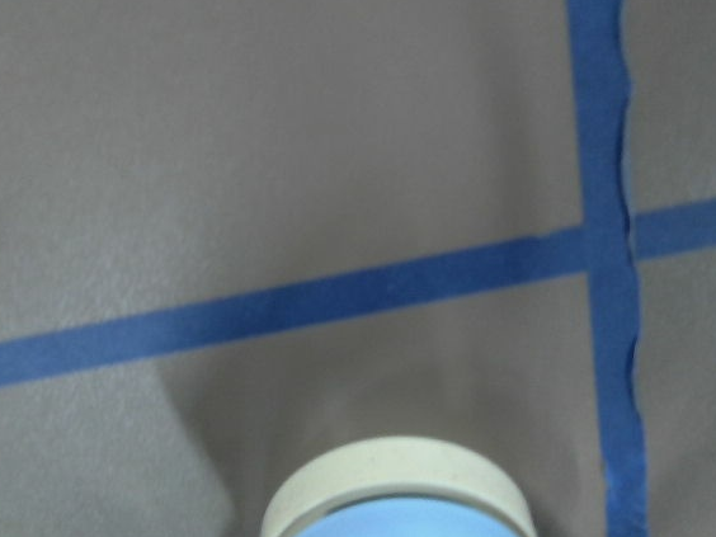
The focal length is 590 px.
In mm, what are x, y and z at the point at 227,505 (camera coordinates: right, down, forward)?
(-34, 63, 156)

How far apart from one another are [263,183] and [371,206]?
2.3 cm

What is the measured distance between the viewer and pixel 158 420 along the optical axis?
145 millimetres

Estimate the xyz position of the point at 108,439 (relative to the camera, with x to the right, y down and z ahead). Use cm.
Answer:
(-6.2, 4.3, 14.7)

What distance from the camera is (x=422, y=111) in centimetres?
11.6

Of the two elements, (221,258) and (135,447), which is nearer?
(221,258)

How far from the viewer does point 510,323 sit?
135 mm

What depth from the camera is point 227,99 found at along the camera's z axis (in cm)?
11.5

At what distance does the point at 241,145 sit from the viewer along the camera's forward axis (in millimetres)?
118

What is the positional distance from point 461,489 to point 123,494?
8.7cm

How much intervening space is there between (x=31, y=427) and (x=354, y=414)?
0.080 m

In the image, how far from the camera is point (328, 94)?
114 mm

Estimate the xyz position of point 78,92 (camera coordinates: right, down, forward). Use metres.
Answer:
(-0.054, -0.034, 0.114)

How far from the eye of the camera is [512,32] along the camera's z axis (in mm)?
110

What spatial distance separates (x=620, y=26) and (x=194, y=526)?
0.510 ft

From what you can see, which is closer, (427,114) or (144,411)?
(427,114)

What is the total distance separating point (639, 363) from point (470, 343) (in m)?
0.041

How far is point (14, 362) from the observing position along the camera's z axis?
138 millimetres

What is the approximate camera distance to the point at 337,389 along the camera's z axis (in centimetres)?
14.2

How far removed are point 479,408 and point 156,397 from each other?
78 millimetres
